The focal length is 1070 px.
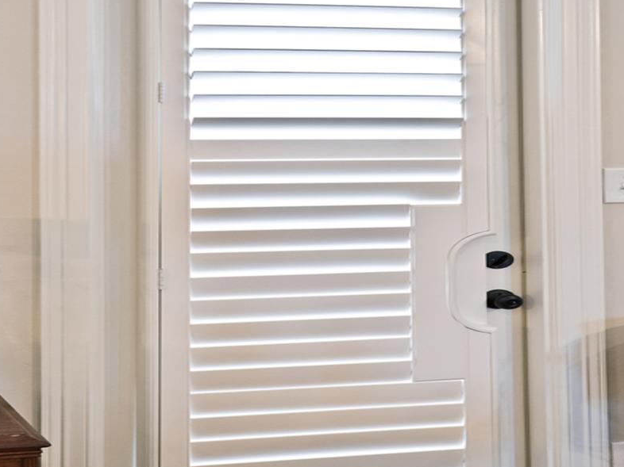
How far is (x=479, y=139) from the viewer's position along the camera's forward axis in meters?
3.05

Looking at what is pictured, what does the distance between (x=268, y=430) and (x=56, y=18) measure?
4.05 ft

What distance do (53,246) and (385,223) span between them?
913 mm

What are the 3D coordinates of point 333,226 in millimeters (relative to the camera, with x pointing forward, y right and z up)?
(2945, 57, 20)

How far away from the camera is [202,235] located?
2.87 metres

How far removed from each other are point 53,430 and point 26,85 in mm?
882

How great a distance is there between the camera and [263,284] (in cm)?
290

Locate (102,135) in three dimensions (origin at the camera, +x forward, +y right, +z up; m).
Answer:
(2.77, -0.55, 0.26)

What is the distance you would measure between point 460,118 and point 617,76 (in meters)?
0.47

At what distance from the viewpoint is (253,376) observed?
2.91m

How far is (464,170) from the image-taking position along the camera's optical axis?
3042mm

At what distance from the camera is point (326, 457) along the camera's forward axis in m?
2.98

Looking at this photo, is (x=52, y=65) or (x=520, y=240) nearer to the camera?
(x=52, y=65)

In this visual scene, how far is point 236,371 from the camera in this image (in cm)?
290

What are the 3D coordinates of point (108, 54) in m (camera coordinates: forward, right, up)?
(2.82, -0.55, 0.48)

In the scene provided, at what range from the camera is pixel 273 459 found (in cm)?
293

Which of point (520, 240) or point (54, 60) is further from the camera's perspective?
point (520, 240)

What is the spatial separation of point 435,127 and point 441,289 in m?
0.46

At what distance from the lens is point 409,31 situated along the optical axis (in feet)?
9.77

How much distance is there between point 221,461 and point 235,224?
0.64 metres
